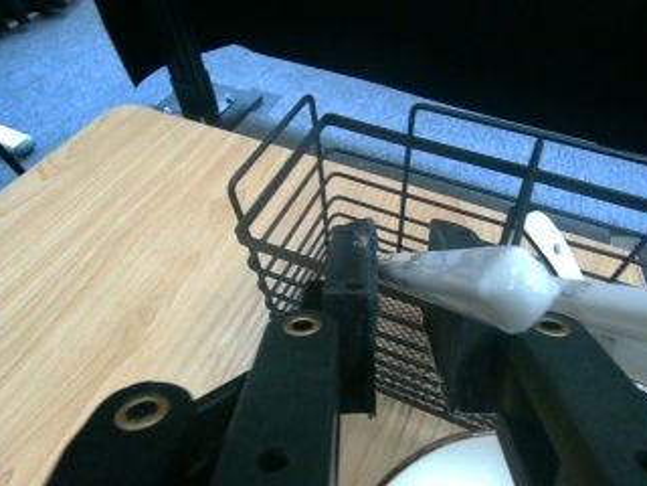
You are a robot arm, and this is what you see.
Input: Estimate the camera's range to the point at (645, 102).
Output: About 90.9 centimetres
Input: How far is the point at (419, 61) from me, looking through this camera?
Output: About 110.9 centimetres
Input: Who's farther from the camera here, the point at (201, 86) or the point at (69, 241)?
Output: The point at (201, 86)
